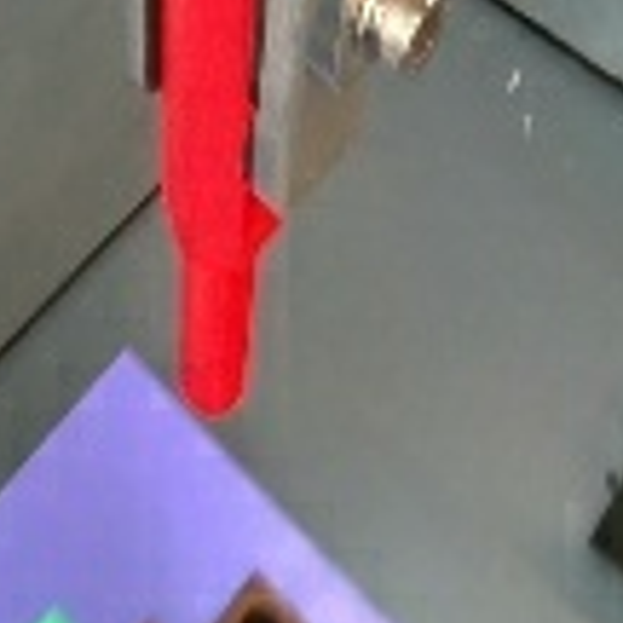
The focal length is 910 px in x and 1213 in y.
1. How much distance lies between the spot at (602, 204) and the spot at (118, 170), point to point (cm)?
About 29.0 cm apart.
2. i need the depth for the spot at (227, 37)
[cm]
About 12.9 cm from the camera.
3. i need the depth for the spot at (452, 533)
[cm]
Roughly 46.0 cm from the viewpoint.
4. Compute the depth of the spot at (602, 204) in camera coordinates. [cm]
Looks like 57.1 cm.
